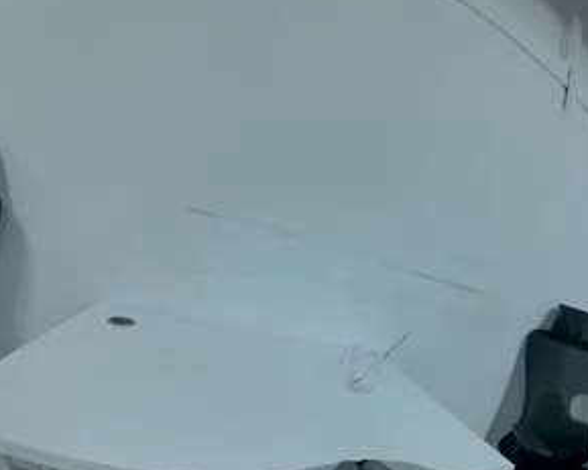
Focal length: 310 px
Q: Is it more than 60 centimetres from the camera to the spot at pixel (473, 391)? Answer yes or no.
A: Yes
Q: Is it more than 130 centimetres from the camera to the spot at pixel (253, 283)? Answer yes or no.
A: No
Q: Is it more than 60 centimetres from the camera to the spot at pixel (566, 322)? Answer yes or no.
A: Yes
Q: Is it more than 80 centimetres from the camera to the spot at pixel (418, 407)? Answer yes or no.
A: No
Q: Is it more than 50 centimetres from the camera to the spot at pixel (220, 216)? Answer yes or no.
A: Yes
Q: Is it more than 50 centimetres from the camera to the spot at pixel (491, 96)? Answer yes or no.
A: Yes
